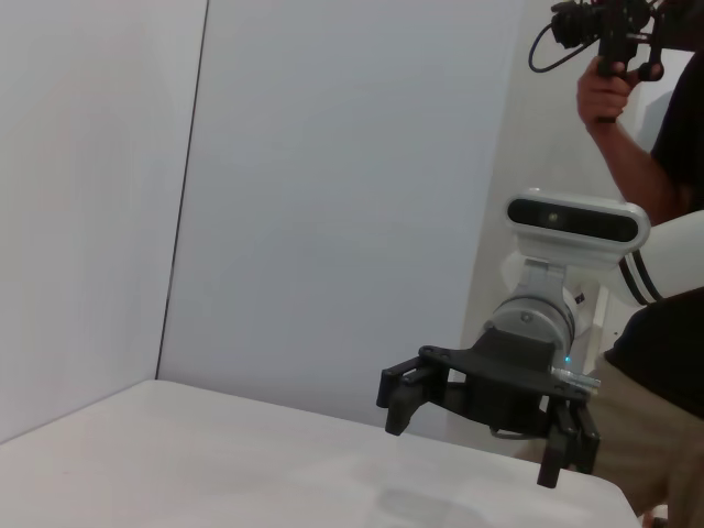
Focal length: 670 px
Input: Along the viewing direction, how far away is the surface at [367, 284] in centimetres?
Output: 87.3 centimeters
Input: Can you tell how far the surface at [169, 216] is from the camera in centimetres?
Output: 86.4 centimeters
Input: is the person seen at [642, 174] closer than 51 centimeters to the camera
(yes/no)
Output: no
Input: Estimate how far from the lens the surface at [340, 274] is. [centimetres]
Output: 87.5 centimeters
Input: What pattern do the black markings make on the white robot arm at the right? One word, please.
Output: Stripes
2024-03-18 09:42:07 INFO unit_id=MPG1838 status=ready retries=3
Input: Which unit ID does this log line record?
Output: MPG1838
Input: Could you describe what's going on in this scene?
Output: A robot arm with a black two-fingered gripper and a camera mounted on it hangs over an empty white tabletop, with pale panels behind. At the right, a partly visible person in a dark top and tan bottoms holds up a black handheld device.
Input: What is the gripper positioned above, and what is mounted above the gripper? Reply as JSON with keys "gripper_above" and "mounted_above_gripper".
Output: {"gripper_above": "white tabletop", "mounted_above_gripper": "camera"}
